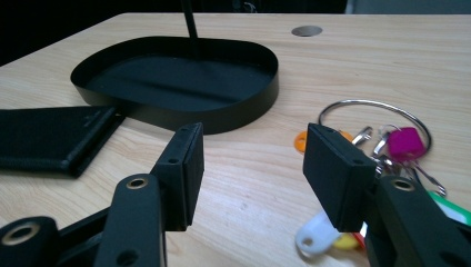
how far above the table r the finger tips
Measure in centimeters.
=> 7.5
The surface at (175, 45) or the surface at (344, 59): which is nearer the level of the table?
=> surface at (344, 59)
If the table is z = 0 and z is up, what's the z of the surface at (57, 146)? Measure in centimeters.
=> 1.5
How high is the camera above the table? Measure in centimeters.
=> 15.5
